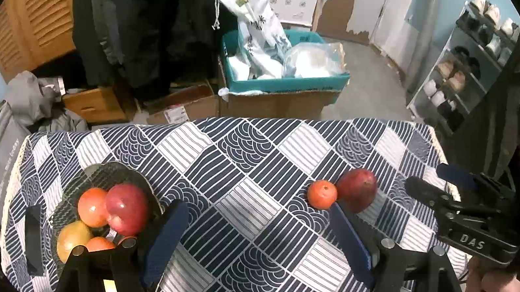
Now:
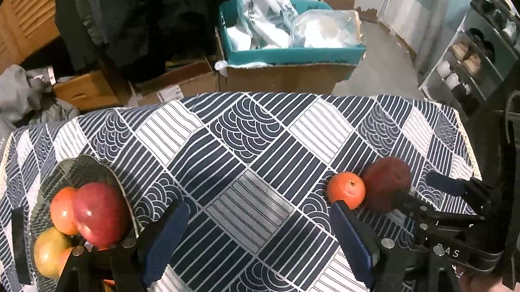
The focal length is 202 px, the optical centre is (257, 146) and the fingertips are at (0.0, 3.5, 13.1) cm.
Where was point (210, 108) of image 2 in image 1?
[218, 130]
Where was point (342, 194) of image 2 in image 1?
[318, 197]
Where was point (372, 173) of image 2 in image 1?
[345, 182]
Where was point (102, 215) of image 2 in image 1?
[133, 208]
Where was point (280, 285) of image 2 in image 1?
[271, 266]
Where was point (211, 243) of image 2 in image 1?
[218, 230]
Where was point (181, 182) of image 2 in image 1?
[196, 185]
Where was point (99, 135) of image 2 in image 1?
[122, 147]
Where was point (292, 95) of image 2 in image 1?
[281, 121]
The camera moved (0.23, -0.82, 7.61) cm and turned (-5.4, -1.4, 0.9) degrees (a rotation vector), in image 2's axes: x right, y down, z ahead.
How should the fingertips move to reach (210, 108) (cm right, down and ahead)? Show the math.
In image 1: (218, 130)
Lens distortion: small
Without the rotation = (218, 130) rotated by (5.4, 1.4, -0.9) degrees = (222, 111)
Disparity in x = 222 - 210 = 12 px
Pixels from centre = 222 - 257 = -35 px
Depth = (focal length × move right - pixels from centre × move ahead) / disparity = (202 × 0.23 - (-35) × 7.61) / 12 = (46.46 - (-266.35)) / 12 = 312.81 / 12 = 26.1 cm
Right of the camera ≈ -6.3 cm
Down from the camera ≈ -5.1 cm
From the fingertips = (right, down, depth) - fingertips = (-6.3, -5.1, 26.1) - (0.0, 3.5, 13.1) = (-6.3, -8.6, 13.0) cm
Would the fingertips close on that exact spot? no
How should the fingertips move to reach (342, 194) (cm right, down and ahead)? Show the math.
In image 1: (318, 197)
Lens distortion: too large to triangulate
Estimated depth ≈ 20.1 cm
Right of the camera ≈ 9.2 cm
Down from the camera ≈ 5.3 cm
From the fingertips = (right, down, depth) - fingertips = (9.2, 5.3, 20.1) - (0.0, 3.5, 13.1) = (9.2, 1.8, 7.0) cm
Would the fingertips close on that exact spot? no
